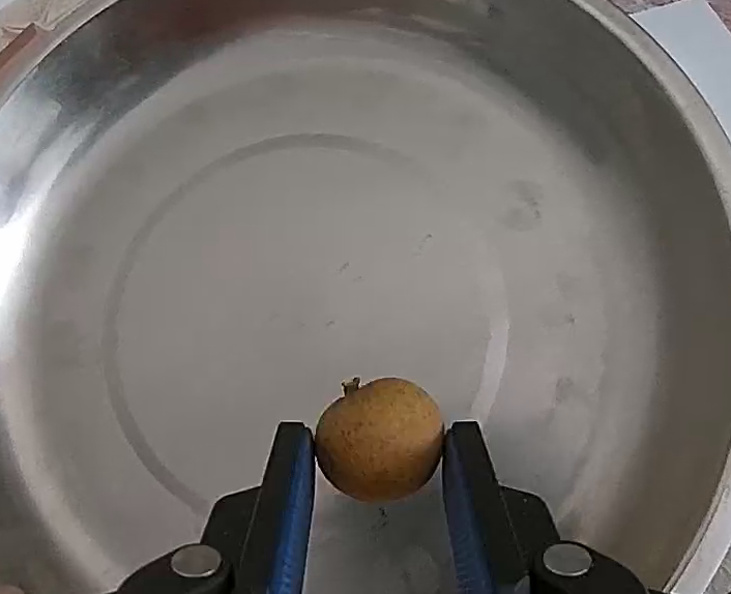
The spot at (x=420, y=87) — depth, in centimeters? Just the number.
18.3
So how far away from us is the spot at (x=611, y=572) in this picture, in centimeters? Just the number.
7.4
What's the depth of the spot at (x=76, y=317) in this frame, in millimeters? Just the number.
181
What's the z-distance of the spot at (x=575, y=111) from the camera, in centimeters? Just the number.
16.4
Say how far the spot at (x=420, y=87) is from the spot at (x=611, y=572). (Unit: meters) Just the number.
0.149
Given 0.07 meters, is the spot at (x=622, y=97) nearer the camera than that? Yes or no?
No
